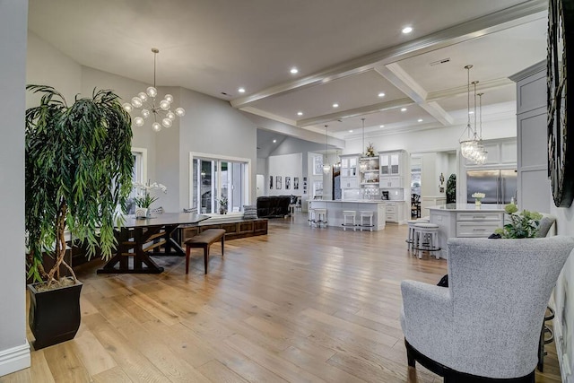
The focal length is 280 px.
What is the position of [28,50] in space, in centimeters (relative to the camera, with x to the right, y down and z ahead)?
(-379, -206, 417)

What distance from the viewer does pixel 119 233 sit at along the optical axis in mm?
4285

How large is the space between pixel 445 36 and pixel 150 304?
5241 millimetres

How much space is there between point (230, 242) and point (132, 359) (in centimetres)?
456

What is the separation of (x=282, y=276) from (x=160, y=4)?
12.8 ft

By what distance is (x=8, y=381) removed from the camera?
1.78 metres

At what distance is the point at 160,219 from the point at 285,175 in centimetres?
1238

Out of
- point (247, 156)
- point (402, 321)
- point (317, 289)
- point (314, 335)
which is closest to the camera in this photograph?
point (402, 321)

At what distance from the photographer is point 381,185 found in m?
11.0

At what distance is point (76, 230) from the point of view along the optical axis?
218cm

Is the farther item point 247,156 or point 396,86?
point 247,156

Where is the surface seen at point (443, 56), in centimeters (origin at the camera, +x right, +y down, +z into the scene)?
(275, -236, 500)

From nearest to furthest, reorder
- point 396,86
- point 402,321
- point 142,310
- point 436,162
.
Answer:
point 402,321 → point 142,310 → point 396,86 → point 436,162

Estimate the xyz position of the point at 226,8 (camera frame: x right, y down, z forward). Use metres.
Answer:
(-0.78, -2.37, 3.69)

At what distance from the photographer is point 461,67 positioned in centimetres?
546

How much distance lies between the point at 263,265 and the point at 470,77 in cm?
568

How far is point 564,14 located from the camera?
1349 millimetres

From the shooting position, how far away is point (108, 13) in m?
3.80

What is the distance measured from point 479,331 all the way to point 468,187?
8976 mm

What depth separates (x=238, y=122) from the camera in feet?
26.1

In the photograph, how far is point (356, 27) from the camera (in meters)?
4.11

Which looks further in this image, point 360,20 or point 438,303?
point 360,20

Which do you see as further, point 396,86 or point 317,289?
point 396,86
